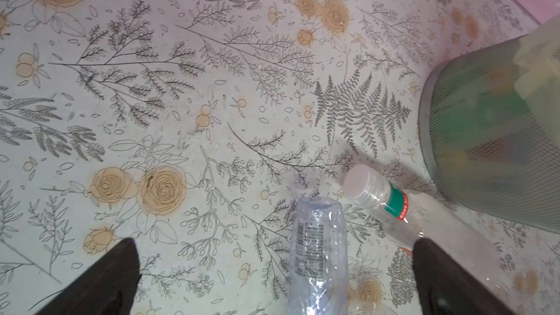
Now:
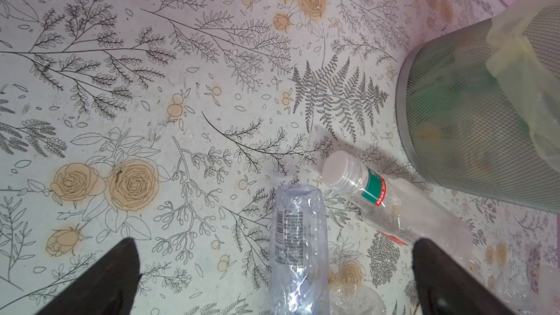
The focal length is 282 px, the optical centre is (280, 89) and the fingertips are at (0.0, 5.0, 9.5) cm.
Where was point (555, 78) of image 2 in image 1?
out of view
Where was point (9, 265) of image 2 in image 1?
[51, 260]
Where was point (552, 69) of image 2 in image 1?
out of view
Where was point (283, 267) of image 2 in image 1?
[302, 279]
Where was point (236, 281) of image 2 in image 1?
[256, 290]
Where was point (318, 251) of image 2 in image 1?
[338, 265]
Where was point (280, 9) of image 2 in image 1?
[303, 25]
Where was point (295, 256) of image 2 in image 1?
[315, 268]
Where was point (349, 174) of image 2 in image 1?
[371, 188]
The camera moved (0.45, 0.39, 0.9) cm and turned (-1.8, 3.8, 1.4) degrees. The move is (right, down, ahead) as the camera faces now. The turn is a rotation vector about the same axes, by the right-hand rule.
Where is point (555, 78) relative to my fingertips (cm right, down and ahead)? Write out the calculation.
In image 1: out of view, so can't triangulate
Depth ≈ 22.9 cm
Right of the camera = (x − centre x) × depth ÷ focal length = (555 − 280) × 22.9 ÷ 282 = 22.3 cm
Down from the camera = (y − centre y) × depth ÷ focal length = (78 − 89) × 22.9 ÷ 282 = -0.9 cm
Offset = (right, down, depth) − fingertips = (22.3, -0.9, 22.9) − (0.0, 5.0, 9.5) = (22.3, -5.9, 13.4) cm
Is that point where the fingertips would close? no
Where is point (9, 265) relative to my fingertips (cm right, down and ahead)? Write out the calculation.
In image 1: (51, 260)
Lens distortion: small
Without the rotation = (51, 260) rotated by (1.8, -3.8, -1.4) degrees = (28, 263)
Disparity in x = 28 − 9 = 19 px
Pixels from centre = 28 − 280 = -252 px
Depth = (focal length × move right − pixels from centre × move ahead) ÷ disparity = (282 × 0.45 − (-252) × 0.9) ÷ 19 = (126.9 − (-226.8)) ÷ 19 = 353.7 ÷ 19 = 18.6 cm
Right of the camera ≈ -18.0 cm
Down from the camera ≈ 10.9 cm
Offset = (right, down, depth) − fingertips = (-18.0, 10.9, 18.6) − (0.0, 5.0, 9.5) = (-18.0, 5.9, 9.1) cm
Is that point where the fingertips would close? no
